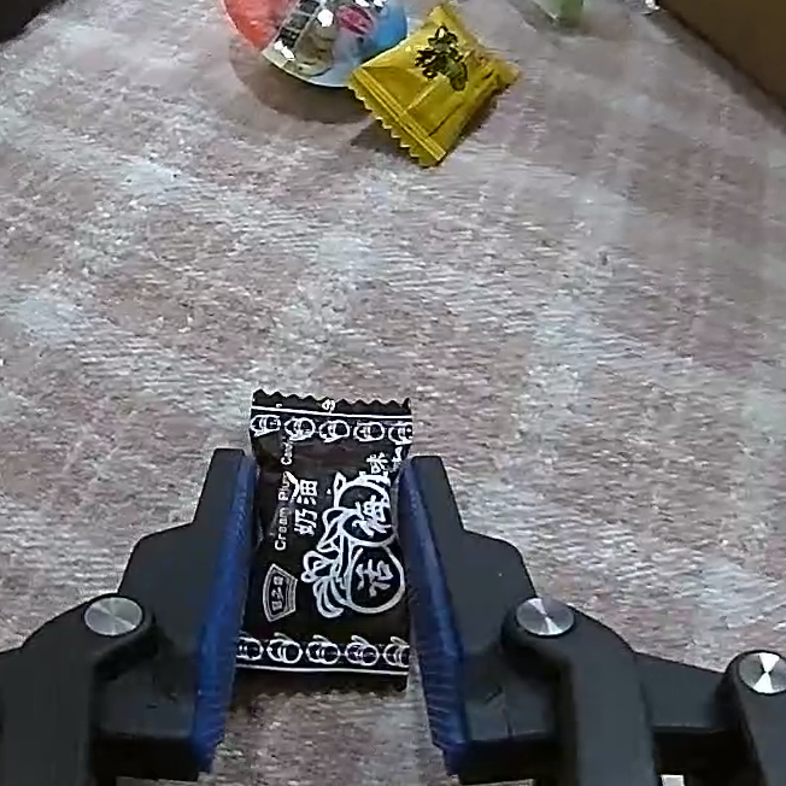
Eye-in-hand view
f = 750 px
Please tell me the depth of the black candy packet at (329,582) as seen from the camera. A rough figure will do.
=> about 110 mm
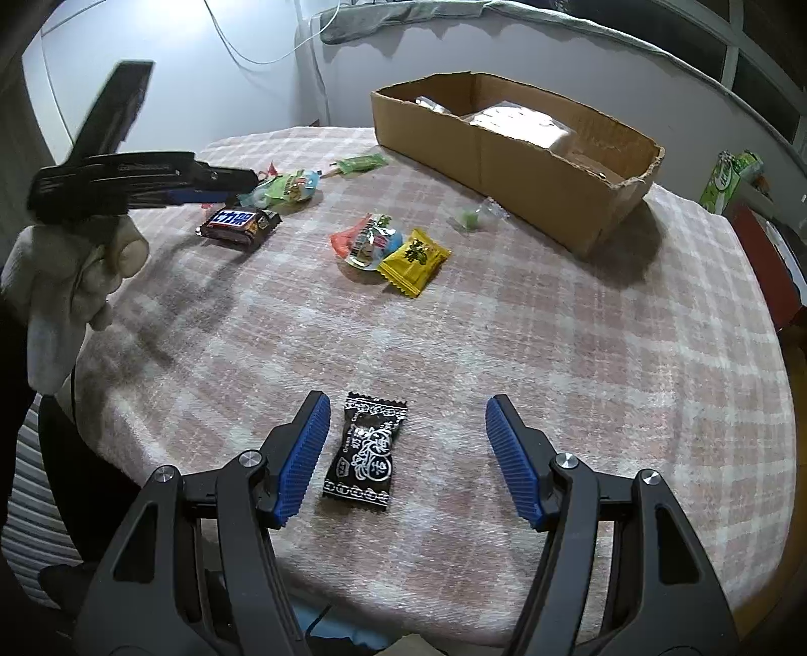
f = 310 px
Please tell me the depth of the brown cardboard box as seen from the camera. A rough figure will do.
=> about 158 mm
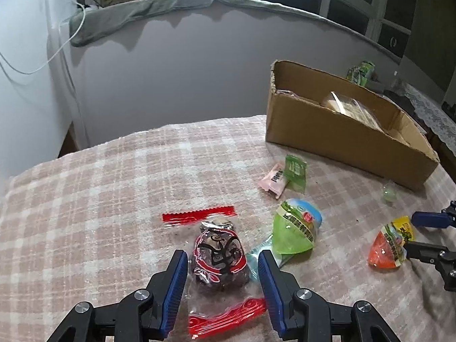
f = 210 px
Please tell me the depth of the cardboard box as seen from the camera. A rough figure will do.
=> about 199 mm
